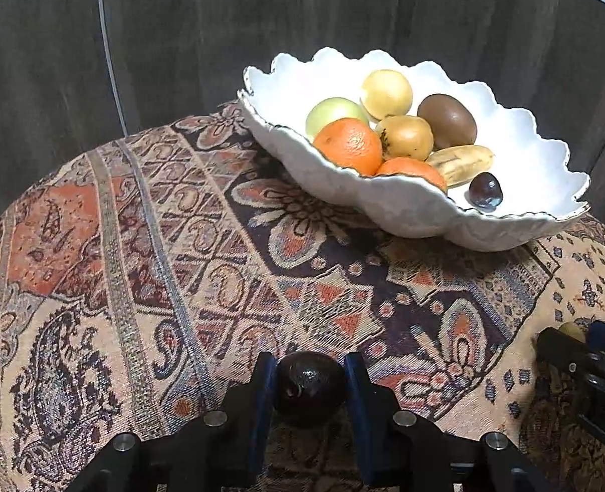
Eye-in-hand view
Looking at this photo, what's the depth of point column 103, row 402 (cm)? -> 10.8cm
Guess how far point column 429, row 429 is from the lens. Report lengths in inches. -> 2.6in
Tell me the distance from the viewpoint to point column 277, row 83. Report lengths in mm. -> 244mm
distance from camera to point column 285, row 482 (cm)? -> 9.4cm
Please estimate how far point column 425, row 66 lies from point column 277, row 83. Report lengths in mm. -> 182mm
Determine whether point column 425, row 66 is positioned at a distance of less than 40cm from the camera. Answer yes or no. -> Yes
